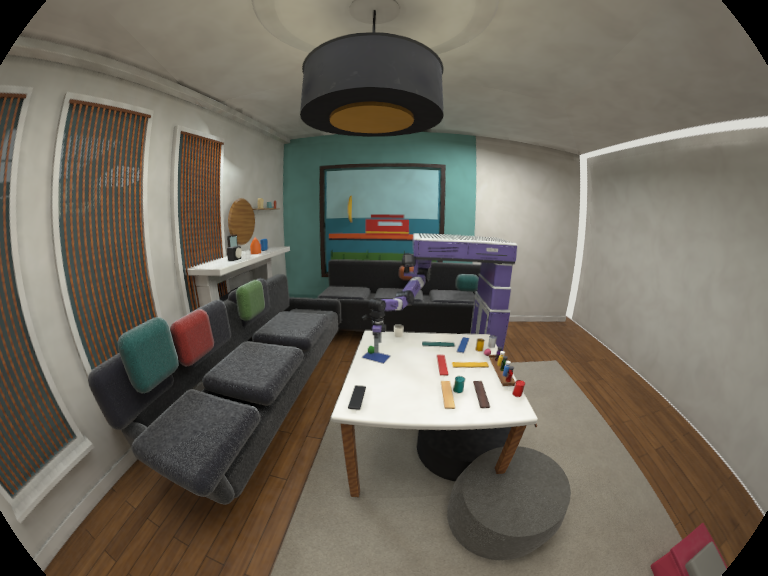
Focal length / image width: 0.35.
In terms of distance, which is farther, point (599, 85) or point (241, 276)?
point (241, 276)

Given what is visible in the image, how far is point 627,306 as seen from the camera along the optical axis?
8.447 feet

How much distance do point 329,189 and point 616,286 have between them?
4.479 m

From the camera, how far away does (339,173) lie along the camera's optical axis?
3.618m

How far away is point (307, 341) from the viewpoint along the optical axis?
2084mm

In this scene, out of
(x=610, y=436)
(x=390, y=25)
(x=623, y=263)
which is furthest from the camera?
(x=623, y=263)

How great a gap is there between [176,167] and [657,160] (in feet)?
16.716

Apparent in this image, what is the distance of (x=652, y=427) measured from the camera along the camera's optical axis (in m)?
1.348

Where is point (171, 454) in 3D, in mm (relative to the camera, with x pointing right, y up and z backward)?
(-983, -770, -785)

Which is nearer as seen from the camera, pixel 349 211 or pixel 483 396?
pixel 483 396

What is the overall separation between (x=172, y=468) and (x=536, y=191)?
4888 millimetres

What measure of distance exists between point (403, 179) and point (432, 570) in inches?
159.78

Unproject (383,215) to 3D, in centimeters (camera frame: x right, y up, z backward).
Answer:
(-0.7, 103.6, -372.7)

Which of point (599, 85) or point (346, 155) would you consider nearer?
point (599, 85)

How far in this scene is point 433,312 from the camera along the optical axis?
3.138 m

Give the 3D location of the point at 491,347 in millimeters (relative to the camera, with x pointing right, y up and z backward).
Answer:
(722, -400, -1668)

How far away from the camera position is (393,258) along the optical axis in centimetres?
388.5

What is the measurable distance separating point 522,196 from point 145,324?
4.511 metres

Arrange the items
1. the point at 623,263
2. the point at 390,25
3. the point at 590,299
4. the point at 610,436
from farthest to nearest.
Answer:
the point at 590,299 → the point at 623,263 → the point at 610,436 → the point at 390,25

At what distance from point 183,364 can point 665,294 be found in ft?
14.881

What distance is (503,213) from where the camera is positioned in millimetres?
3663

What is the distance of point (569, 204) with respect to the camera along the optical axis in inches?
136.86

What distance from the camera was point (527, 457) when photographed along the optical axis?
121.1cm
